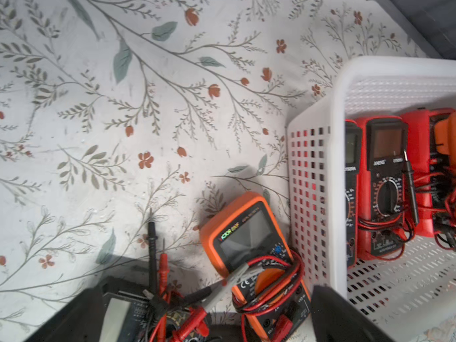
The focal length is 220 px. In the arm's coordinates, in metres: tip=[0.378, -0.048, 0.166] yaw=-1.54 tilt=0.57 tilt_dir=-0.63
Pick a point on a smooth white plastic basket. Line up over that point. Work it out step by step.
Smooth white plastic basket: pixel (410, 292)
Spot straight below the gripper: (153, 221)
Error right in the picture ≈ 0.299 m
Error up in the picture ≈ -0.091 m
Picture right, in the arm's axes = (cos(yaw), sin(yaw)) = (cos(-1.54), sin(-1.54)) = (0.031, -1.000)
Picture up, in the arm's axes = (-sin(yaw), cos(yaw)) = (1.000, 0.031)
Move = error right × picture right + error up × picture up = 0.299 × (0.031, -1.000) + (-0.091) × (1.000, 0.031) = (-0.082, -0.302) m
Target = tip + move = (0.378, -0.048) + (-0.082, -0.302) = (0.296, -0.350) m
Distance to move = √((-0.082)² + (-0.302)²) = 0.313 m
Already lined up (within 0.02 m)? 0.313 ≥ 0.02, so no
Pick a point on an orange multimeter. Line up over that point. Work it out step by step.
Orange multimeter: pixel (241, 235)
Spot straight below the gripper: (153, 221)
Error right in the picture ≈ 0.083 m
Error up in the picture ≈ -0.014 m
Picture right, in the arm's axes = (cos(yaw), sin(yaw)) = (cos(-1.54), sin(-1.54)) = (0.031, -1.000)
Picture up, in the arm's axes = (-sin(yaw), cos(yaw)) = (1.000, 0.031)
Move = error right × picture right + error up × picture up = 0.083 × (0.031, -1.000) + (-0.014) × (1.000, 0.031) = (-0.011, -0.083) m
Target = tip + move = (0.378, -0.048) + (-0.011, -0.083) = (0.367, -0.131) m
Distance to move = √((-0.011)² + (-0.083)²) = 0.084 m
Already lined up (within 0.02 m)? 0.084 ≥ 0.02, so no
